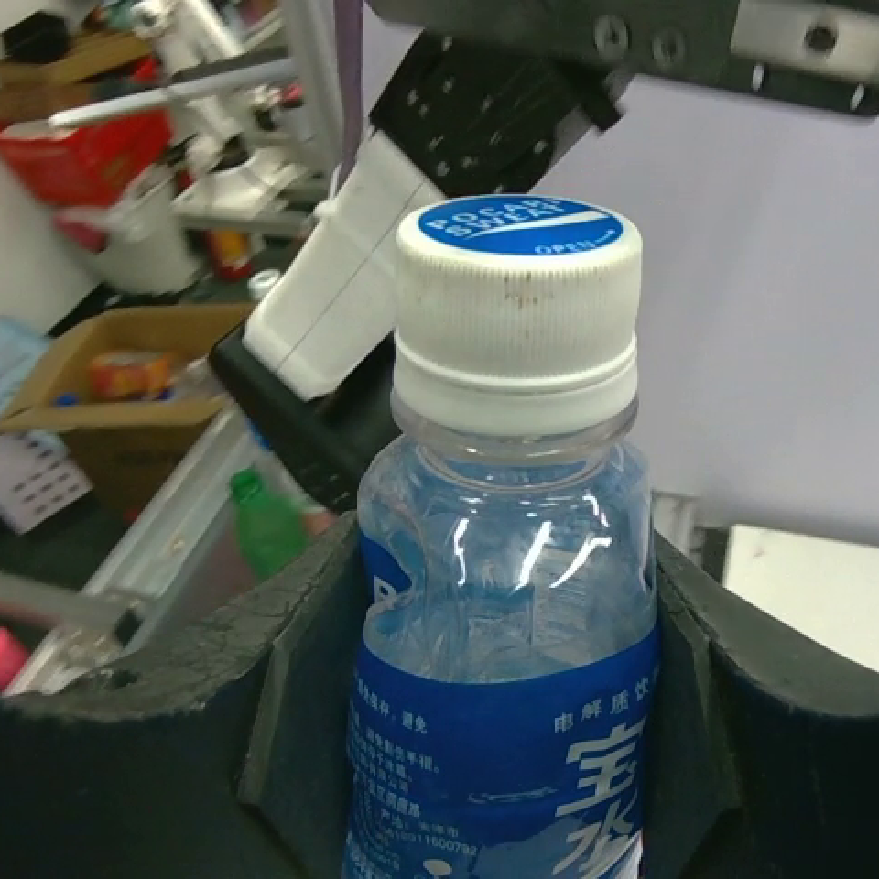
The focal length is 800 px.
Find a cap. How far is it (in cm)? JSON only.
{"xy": [520, 264], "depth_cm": 8.5}
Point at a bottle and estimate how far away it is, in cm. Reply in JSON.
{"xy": [510, 630], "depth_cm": 9.8}
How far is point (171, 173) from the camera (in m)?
2.385
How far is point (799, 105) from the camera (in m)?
0.151
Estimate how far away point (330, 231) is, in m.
0.338
